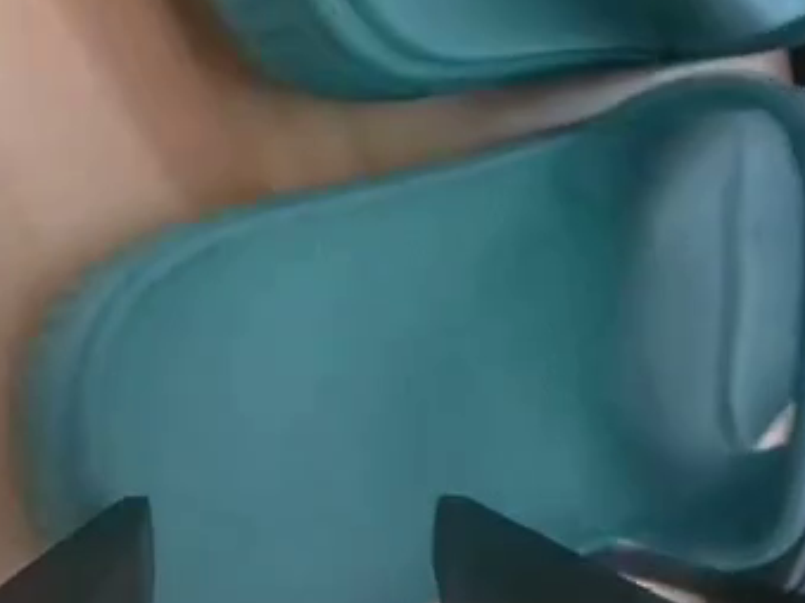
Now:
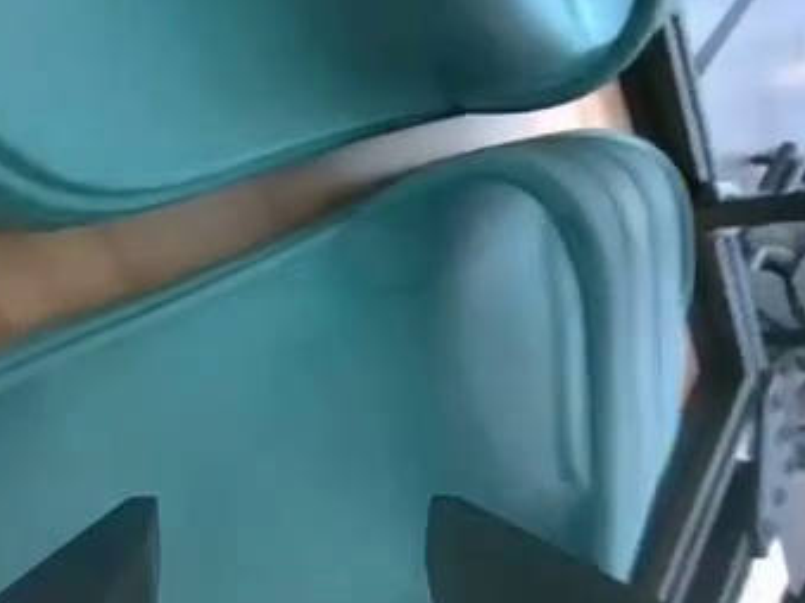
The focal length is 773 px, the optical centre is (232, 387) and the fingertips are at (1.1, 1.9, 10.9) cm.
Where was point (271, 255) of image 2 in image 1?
[506, 152]
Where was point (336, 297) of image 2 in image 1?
[545, 203]
